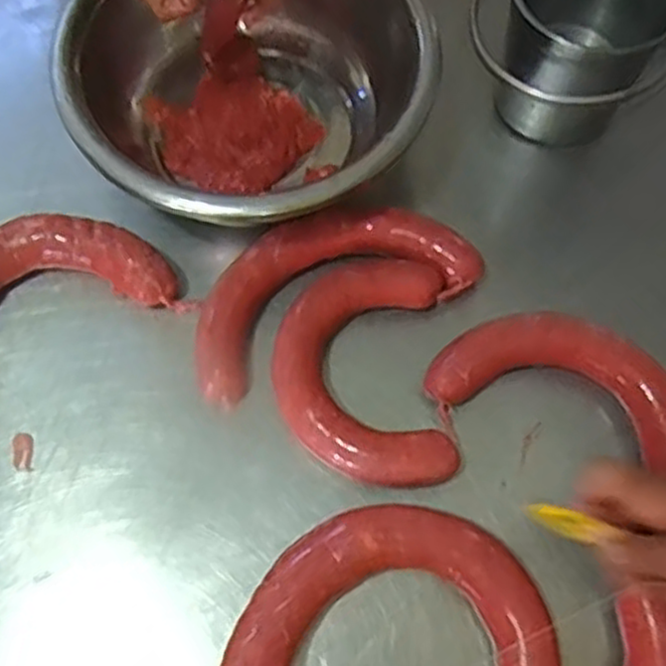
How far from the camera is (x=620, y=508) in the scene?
0.47m

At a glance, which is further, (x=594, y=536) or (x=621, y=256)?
(x=621, y=256)

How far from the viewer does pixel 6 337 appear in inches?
23.53

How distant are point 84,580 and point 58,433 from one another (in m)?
0.11

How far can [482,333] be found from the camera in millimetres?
579

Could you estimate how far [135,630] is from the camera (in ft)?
1.76

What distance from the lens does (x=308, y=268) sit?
0.61 m

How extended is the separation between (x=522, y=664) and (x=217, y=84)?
51.8 cm

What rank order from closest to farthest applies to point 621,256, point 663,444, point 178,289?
point 663,444 < point 178,289 < point 621,256

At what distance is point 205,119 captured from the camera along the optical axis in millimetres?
656

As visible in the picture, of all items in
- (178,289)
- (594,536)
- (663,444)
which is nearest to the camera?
(594,536)

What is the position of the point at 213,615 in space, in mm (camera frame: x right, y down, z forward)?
(-85, 202, 543)

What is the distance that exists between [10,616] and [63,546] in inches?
2.23

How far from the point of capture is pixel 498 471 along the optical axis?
1.871ft

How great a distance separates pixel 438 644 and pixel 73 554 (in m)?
0.27

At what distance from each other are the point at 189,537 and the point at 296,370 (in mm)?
146

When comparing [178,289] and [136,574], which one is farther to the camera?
[178,289]

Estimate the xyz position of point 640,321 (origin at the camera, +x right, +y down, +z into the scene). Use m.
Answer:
(0.275, -0.010, 0.688)

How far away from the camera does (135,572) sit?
55.1cm

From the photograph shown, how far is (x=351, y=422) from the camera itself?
54.5 cm

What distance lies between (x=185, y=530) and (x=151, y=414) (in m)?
0.09

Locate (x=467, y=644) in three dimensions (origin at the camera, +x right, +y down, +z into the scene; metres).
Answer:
(0.091, 0.212, 0.520)
